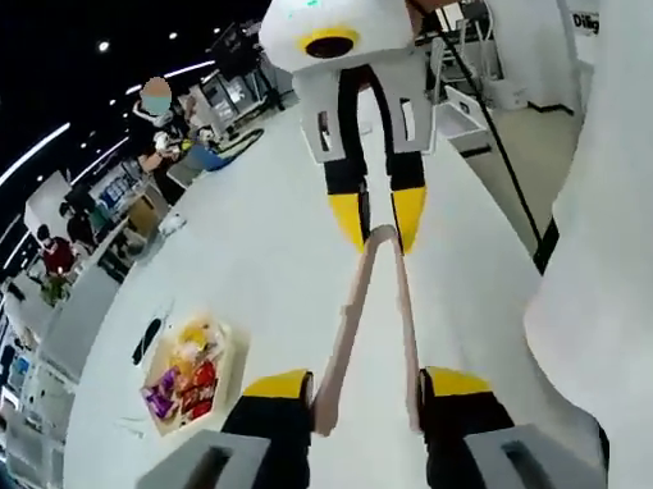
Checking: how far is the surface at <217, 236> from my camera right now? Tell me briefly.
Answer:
The surface at <217, 236> sits 57.1 centimeters from the camera.
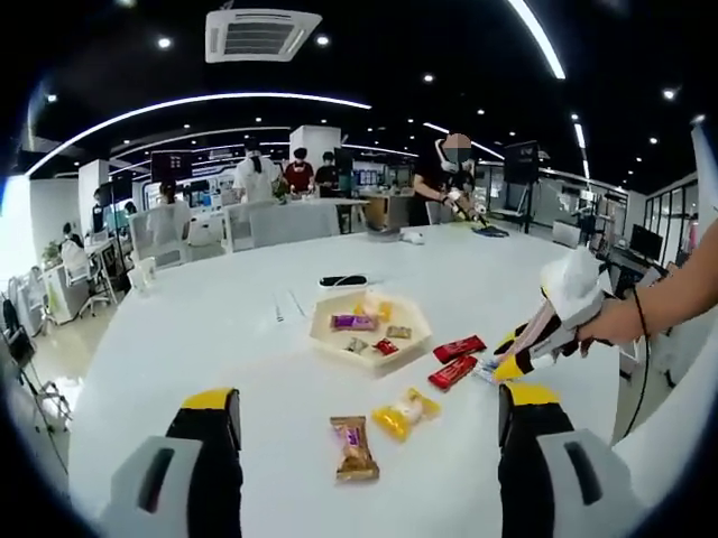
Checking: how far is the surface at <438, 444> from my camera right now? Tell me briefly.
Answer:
The surface at <438, 444> sits 21.3 centimeters from the camera.
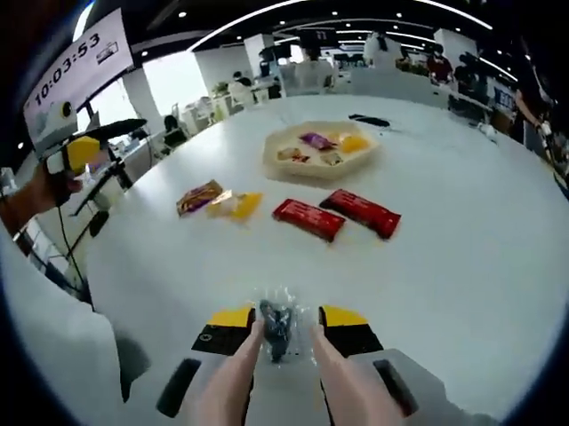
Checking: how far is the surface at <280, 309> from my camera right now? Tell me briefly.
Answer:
The surface at <280, 309> sits 14.1 centimeters from the camera.
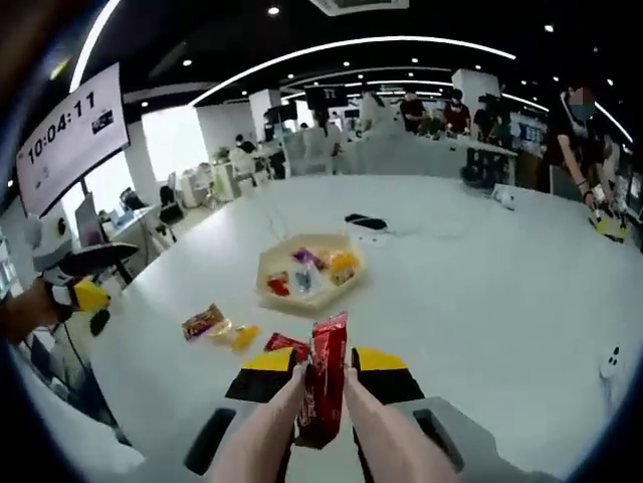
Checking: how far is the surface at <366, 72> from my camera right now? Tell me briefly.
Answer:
The surface at <366, 72> sits 460.7 centimeters from the camera.
